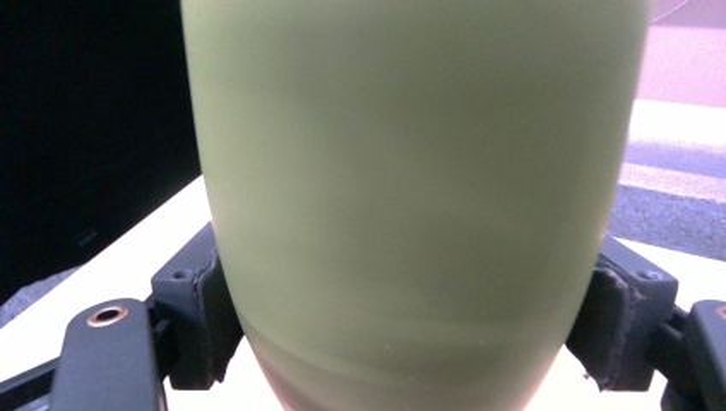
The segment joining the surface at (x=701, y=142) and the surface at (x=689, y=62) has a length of 35.1 centimetres.
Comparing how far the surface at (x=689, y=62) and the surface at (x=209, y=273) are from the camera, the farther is the surface at (x=689, y=62).
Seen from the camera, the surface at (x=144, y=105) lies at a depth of 110.6 centimetres.
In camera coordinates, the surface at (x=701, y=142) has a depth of 136.4 centimetres.
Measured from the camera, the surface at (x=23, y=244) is 91.5 centimetres away.
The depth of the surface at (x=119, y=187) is 109.4 centimetres.
